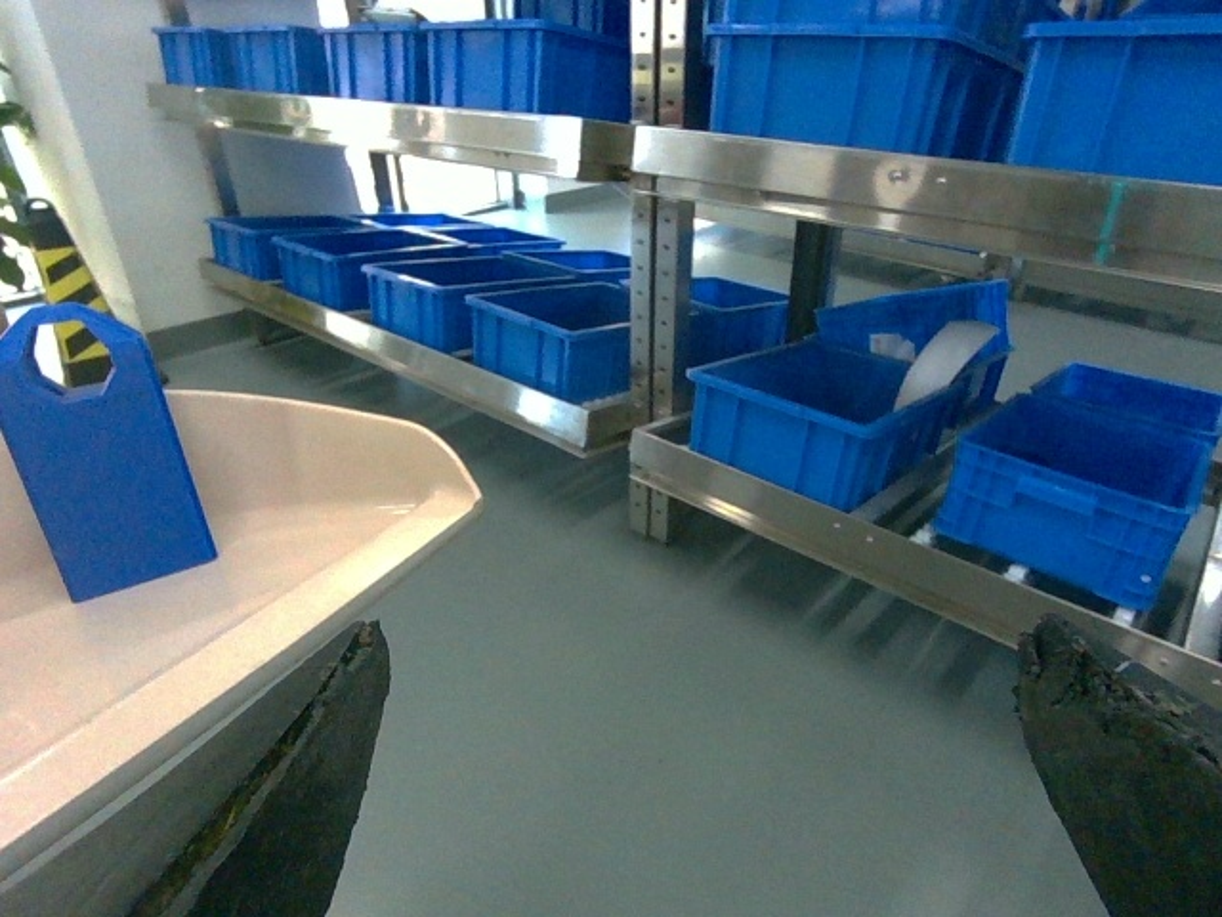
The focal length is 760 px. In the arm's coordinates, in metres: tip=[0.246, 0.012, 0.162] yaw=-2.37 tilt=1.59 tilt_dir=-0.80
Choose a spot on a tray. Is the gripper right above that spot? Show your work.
Tray: at (289, 505)
Spot straight below the gripper: below the image
Offset right in the image ≈ -0.142 m
Offset up in the image ≈ 0.180 m
Image right, in the arm's axes = (cos(yaw), sin(yaw)) = (cos(-2.37), sin(-2.37)) = (-0.717, -0.697)
Image up, in the arm's axes = (-sin(yaw), cos(yaw)) = (0.697, -0.717)
Move = offset right · image right + offset up · image up = -0.142 · (-0.717, -0.697) + 0.180 · (0.697, -0.717) = (0.227, -0.030) m
Target = tip + move = (0.246, 0.012) + (0.227, -0.030) = (0.473, -0.018) m
Length of the move = √(0.227² + (-0.030)²) = 0.229 m
Lined up (within 0.02 m)? 0.229 ≥ 0.02, so no
